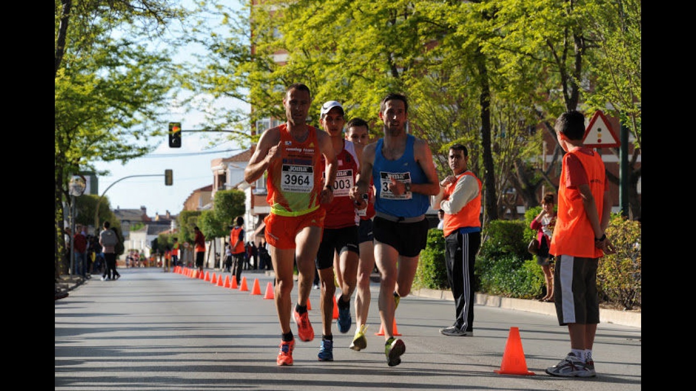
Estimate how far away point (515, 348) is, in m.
7.883
